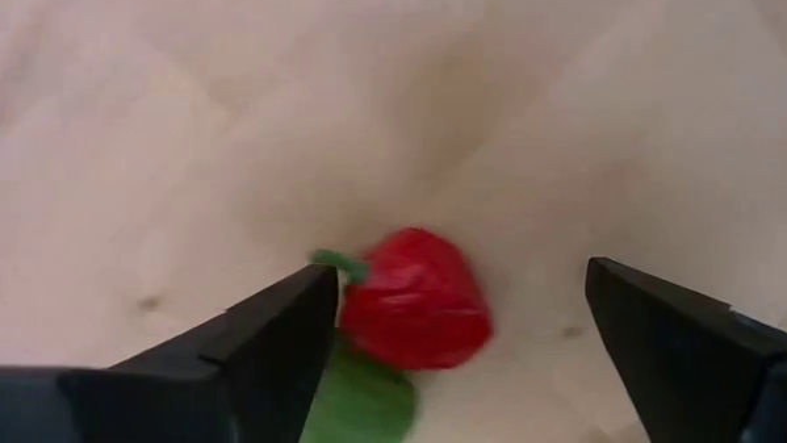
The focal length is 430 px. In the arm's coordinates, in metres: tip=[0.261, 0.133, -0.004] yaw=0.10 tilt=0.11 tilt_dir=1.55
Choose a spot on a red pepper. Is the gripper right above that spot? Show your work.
Red pepper: pixel (415, 313)
Going straight down, the gripper lands at: (463, 285)
Error right in the picture ≈ -0.012 m
Error up in the picture ≈ -0.001 m
Picture right, in the arm's axes = (cos(yaw), sin(yaw)) = (cos(0.10), sin(0.10)) = (0.995, 0.100)
Picture up, in the arm's axes = (-sin(yaw), cos(yaw)) = (-0.100, 0.995)
Move = error right × picture right + error up × picture up = -0.012 × (0.995, 0.100) + (-0.001) × (-0.100, 0.995) = (-0.012, -0.002) m
Target = tip + move = (0.261, 0.133) + (-0.012, -0.002) = (0.249, 0.131) m
Length of the move = √((-0.012)² + (-0.002)²) = 0.012 m
Lined up (within 0.02 m)? 0.012 < 0.02, so yes
